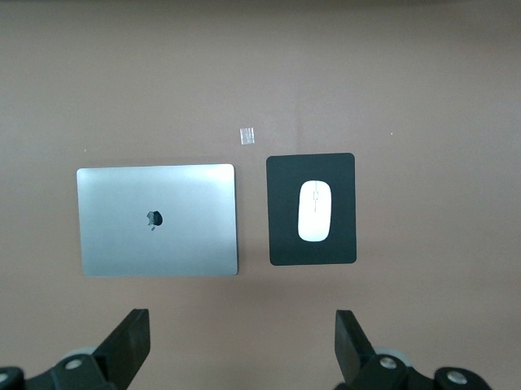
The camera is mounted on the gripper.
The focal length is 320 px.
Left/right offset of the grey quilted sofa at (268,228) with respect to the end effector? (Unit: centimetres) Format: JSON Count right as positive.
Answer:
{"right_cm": null}
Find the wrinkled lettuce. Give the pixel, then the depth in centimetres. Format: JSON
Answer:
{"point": null, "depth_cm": null}
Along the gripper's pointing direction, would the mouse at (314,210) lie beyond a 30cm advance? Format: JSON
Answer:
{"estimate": true}
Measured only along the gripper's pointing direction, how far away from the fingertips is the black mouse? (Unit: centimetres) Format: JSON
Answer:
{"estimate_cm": null}
